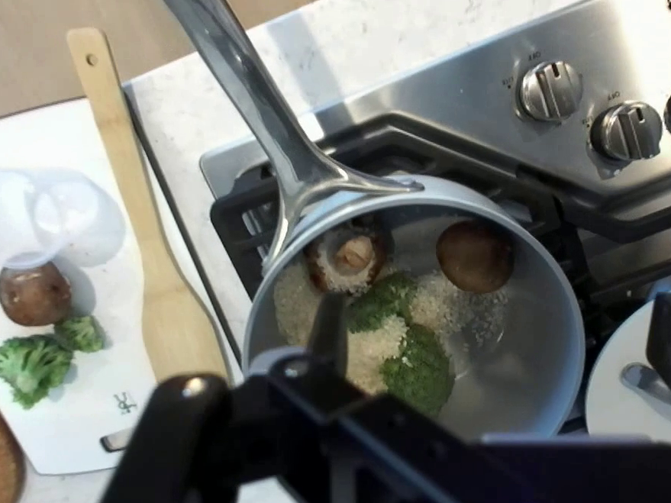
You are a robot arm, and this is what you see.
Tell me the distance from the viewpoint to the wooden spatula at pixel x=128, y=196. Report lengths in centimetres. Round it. 45cm
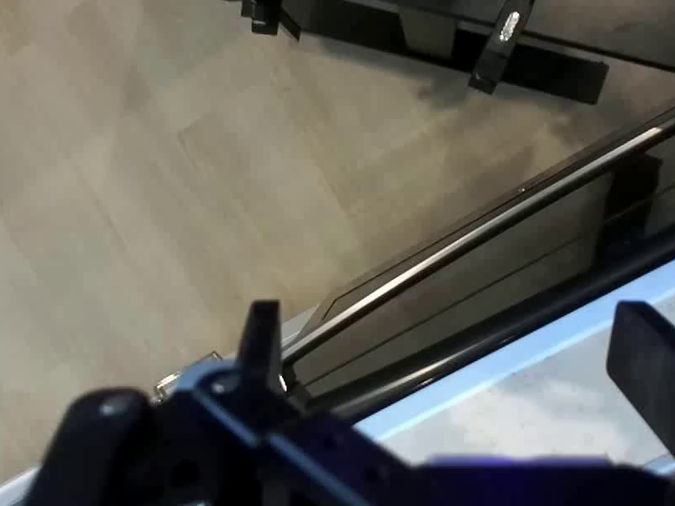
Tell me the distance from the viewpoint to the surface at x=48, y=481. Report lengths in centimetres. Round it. 9cm
